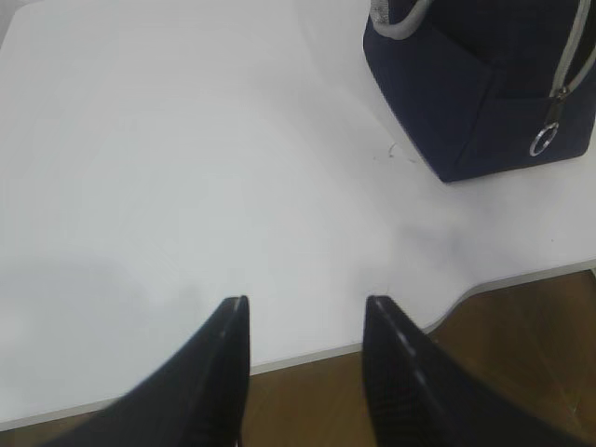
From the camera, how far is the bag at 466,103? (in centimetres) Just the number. 34.3
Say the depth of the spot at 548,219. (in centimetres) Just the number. 39.3
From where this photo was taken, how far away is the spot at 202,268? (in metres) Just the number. 0.373
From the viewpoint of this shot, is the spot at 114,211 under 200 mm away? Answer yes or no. No
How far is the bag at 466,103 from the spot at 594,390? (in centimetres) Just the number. 87.5
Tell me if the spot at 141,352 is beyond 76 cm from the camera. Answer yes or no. No
